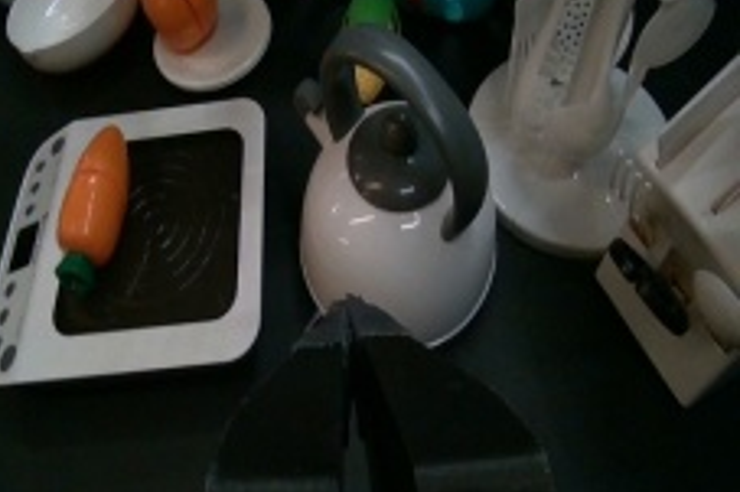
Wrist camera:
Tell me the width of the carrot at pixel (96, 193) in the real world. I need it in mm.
33 mm
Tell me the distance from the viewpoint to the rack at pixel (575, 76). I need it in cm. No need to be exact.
28 cm
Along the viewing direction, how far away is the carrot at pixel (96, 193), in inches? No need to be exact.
12 in
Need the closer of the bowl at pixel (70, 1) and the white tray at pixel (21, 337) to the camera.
The white tray
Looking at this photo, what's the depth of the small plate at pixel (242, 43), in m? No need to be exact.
0.41 m
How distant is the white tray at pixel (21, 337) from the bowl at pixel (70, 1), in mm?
281 mm
